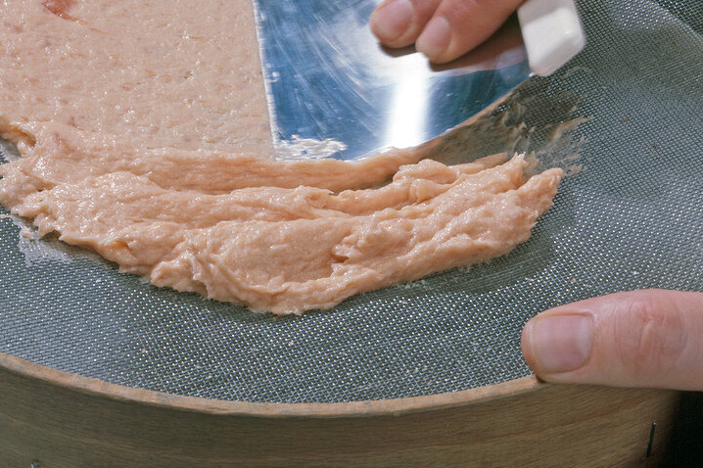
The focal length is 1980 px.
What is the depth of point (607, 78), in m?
0.704
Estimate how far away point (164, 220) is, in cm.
61.7
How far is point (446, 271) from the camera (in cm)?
62.3
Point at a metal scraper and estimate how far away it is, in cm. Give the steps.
Position in the image: (365, 70)
Edges: (255, 16), (549, 73)
Span in pixels = √((549 - 255)² + (73 - 16)²) = 299 px
True span ≈ 10.2 cm
Depth = focal length × true span / span in pixels = 1980 × 10.2 / 299 = 67.5 cm
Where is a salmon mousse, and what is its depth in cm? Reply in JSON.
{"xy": [188, 120], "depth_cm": 66.3}
